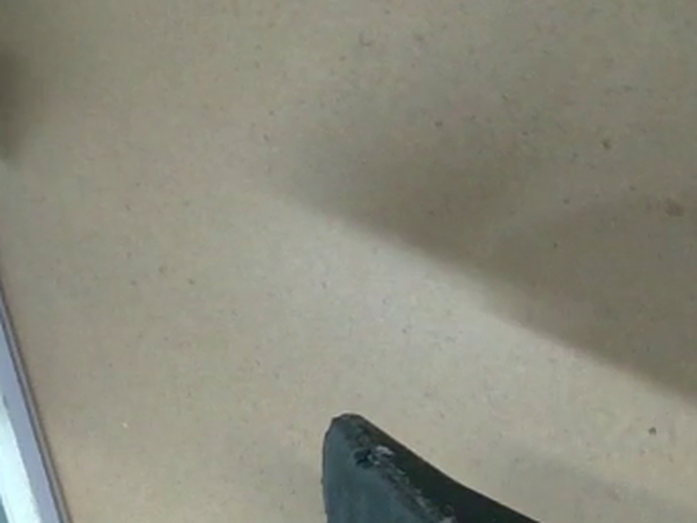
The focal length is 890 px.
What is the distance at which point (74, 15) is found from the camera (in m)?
0.220

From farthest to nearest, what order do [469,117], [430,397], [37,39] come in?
[37,39] → [430,397] → [469,117]

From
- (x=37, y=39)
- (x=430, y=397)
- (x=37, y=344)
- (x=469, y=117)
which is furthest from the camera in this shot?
(x=37, y=344)

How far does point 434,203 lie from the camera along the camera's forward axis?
0.190 m

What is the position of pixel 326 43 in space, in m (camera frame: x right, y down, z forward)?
(-0.006, -0.044, 0.187)

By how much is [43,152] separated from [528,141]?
130 mm

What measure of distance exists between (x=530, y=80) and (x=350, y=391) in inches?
3.21

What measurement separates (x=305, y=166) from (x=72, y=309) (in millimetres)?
90

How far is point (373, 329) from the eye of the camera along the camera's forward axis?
20.5 centimetres

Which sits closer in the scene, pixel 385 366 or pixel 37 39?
pixel 385 366

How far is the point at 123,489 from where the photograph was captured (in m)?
0.255

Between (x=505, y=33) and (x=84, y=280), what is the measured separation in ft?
0.432

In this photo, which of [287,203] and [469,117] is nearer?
[469,117]

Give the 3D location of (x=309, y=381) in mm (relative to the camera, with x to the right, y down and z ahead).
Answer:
(-10, 29, 217)

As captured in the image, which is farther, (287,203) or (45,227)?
(45,227)

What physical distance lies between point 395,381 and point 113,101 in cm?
9.8

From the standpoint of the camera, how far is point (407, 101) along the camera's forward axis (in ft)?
0.602

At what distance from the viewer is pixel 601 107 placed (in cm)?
16.8

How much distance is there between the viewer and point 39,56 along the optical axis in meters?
0.228

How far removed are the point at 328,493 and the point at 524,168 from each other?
7.5 centimetres

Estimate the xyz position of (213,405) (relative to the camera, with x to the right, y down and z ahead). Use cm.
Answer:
(-3.6, 3.8, 23.2)

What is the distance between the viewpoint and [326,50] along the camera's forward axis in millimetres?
188

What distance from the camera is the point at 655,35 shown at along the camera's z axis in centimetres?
16.2
